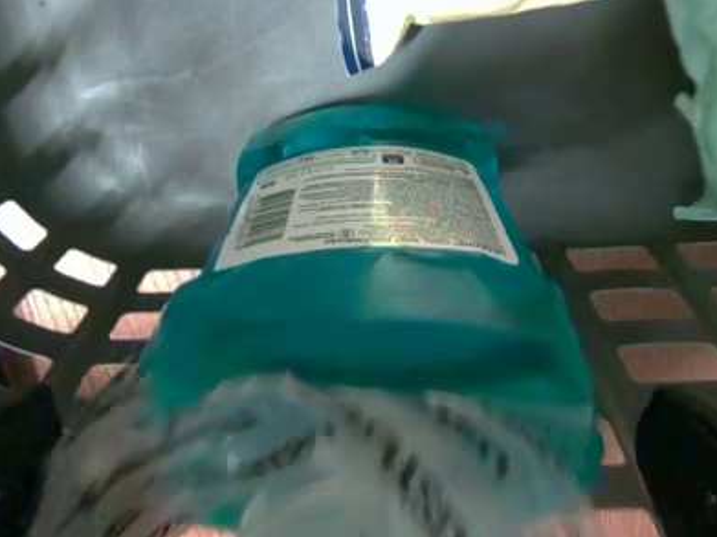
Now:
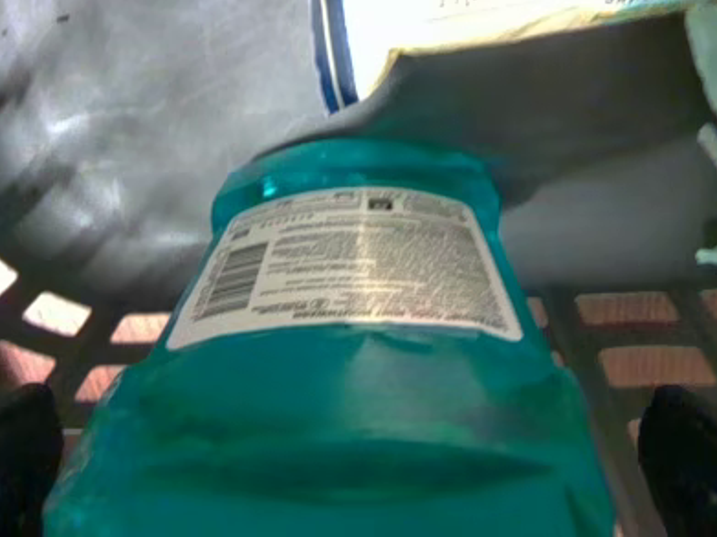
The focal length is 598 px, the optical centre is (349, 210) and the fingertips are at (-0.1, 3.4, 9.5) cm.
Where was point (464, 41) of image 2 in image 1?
[471, 10]
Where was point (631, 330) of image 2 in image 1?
[616, 276]
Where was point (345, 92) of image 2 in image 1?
[362, 57]
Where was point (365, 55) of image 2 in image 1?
[384, 20]
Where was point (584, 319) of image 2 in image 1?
[574, 267]
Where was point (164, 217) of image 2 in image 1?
[186, 179]
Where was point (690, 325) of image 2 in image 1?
[668, 272]
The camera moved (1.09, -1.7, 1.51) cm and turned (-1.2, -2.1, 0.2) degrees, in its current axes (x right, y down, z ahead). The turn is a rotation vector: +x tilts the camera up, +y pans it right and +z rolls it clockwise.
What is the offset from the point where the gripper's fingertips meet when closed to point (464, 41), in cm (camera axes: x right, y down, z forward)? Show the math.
In image 1: (471, 10)
Lens distortion: small
With the camera's turn undone = (471, 10) rotated by (1.2, 2.1, -0.2) degrees = (494, -6)
Parallax in y = -6 − 41 = -47 px
Pixels from centre = -6 − 210 = -216 px
Depth = (focal length × move down − pixels from centre × move ahead) ÷ parallax = (598 × (-1.7) − (-216) × 1.51) ÷ (-47) = (-1016.6 − (-326.16)) ÷ (-47) = -690.44 ÷ (-47) = 14.7 cm
Right of the camera = (x − centre x) × depth ÷ focal length = (464 − 349) × 14.7 ÷ 598 = 2.8 cm
Down from the camera = (y − centre y) × depth ÷ focal length = (41 − 210) × 14.7 ÷ 598 = -4.2 cm
Offset = (right, down, depth) − fingertips = (2.8, -4.2, 14.7) − (-0.1, 3.4, 9.5) = (2.9, -7.6, 5.2) cm
Between the fingers? no
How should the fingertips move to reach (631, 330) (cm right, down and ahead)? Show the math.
In image 1: (616, 276)
Lens distortion: small
With the camera's turn undone = (616, 276) rotated by (1.2, 2.1, -0.2) degrees = (642, 263)
Parallax in y = 263 − 330 = -67 px
Pixels from centre = 263 − 210 = 53 px
Depth = (focal length × move down − pixels from centre × move ahead) ÷ parallax = (598 × (-1.7) − 53 × 1.51) ÷ (-67) = (-1016.6 − 80.03) ÷ (-67) = -1096.63 ÷ (-67) = 16.4 cm
Right of the camera = (x − centre x) × depth ÷ focal length = (631 − 349) × 16.4 ÷ 598 = 7.7 cm
Down from the camera = (y − centre y) × depth ÷ focal length = (330 − 210) × 16.4 ÷ 598 = 3.3 cm
Offset = (right, down, depth) − fingertips = (7.7, 3.3, 16.4) − (-0.1, 3.4, 9.5) = (7.8, -0.1, 6.9) cm
Between the fingers? no
